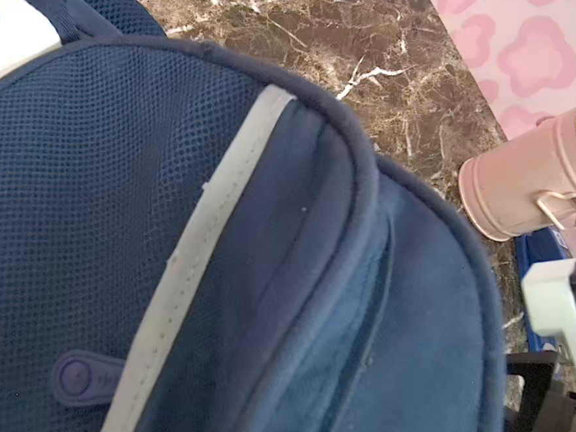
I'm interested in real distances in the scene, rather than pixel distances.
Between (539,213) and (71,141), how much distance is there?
446 millimetres

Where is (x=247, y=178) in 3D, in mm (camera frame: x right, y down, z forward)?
(-12, -10, 124)

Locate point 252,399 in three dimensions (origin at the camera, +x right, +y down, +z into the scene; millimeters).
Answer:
(-7, 31, 79)

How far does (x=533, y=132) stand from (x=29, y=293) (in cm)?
47.1

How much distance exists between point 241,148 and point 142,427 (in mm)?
77

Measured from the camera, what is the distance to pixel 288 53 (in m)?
0.432

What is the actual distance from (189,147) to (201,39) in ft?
0.891

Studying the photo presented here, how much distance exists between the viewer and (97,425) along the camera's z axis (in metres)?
0.118

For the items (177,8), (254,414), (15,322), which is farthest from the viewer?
(177,8)

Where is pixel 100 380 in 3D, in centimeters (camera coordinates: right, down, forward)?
(-5.6, 4.6, 12.1)

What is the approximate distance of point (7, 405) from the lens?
11.6 cm

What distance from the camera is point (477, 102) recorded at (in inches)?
23.52

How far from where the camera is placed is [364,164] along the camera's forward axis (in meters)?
0.108

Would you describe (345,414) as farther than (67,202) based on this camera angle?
No

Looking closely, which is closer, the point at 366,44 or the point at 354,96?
the point at 354,96

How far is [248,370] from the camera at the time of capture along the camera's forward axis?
0.082 m

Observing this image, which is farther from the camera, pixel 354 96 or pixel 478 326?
pixel 354 96

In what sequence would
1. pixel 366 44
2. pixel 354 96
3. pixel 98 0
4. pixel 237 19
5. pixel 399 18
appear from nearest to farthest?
pixel 98 0 → pixel 237 19 → pixel 354 96 → pixel 366 44 → pixel 399 18

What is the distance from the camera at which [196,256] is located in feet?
0.393

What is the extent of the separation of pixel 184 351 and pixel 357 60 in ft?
1.420

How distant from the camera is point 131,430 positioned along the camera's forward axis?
108 mm

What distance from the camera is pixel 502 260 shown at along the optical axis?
20.40 inches

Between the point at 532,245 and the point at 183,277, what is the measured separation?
502 millimetres
